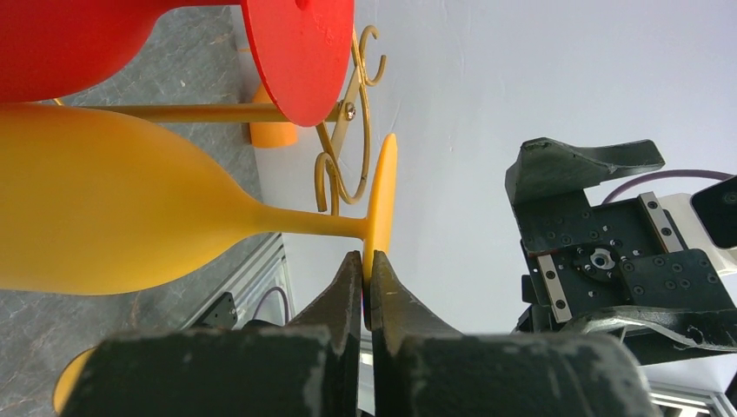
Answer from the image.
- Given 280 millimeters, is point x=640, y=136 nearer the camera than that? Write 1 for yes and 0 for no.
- 0
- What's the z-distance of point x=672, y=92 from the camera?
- 556 millimeters.
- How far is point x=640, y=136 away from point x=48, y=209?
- 718 millimeters.
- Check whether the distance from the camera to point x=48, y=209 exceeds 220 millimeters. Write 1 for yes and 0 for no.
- 0
